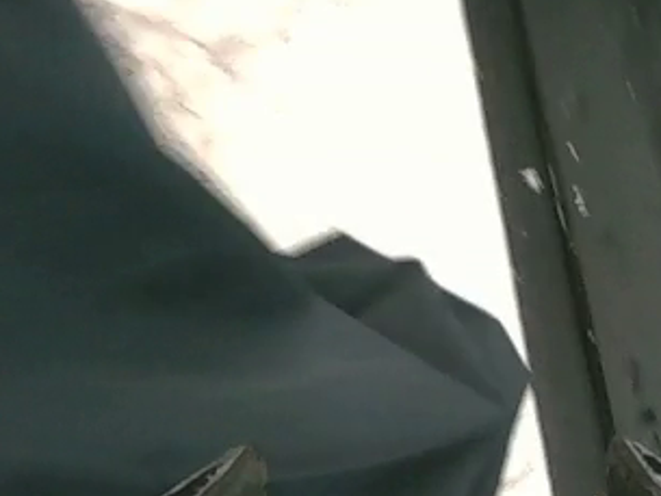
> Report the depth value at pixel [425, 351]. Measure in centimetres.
32.5
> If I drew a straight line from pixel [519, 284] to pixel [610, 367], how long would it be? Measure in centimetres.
5.3
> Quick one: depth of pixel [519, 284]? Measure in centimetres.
36.0
